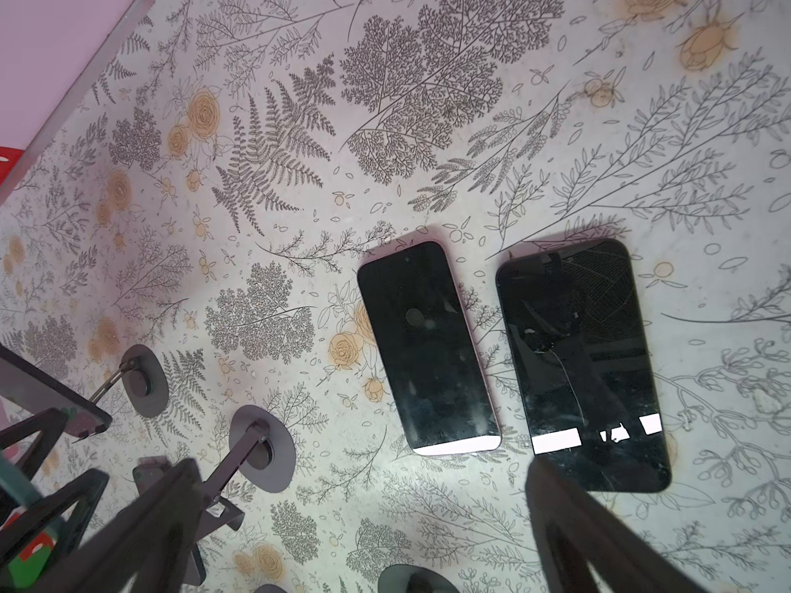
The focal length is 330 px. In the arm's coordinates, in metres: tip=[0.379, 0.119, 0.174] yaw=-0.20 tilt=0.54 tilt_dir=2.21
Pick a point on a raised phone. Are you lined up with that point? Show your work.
Raised phone: at (12, 374)
Where the gripper would land: (455, 345)
Offset right in the image ≈ -0.361 m
Offset up in the image ≈ -0.040 m
Image right, in the arm's axes = (cos(yaw), sin(yaw)) = (cos(-0.20), sin(-0.20)) = (0.980, -0.199)
Image up, in the arm's axes = (-sin(yaw), cos(yaw)) = (0.199, 0.980)
Move = offset right × image right + offset up × image up = -0.361 × (0.980, -0.199) + (-0.040) × (0.199, 0.980) = (-0.362, 0.033) m
New position = tip + move = (0.379, 0.119) + (-0.362, 0.033) = (0.017, 0.152) m
Distance to move = √((-0.362)² + 0.033²) = 0.364 m
Lined up (within 0.02 m)? 0.364 ≥ 0.02, so no
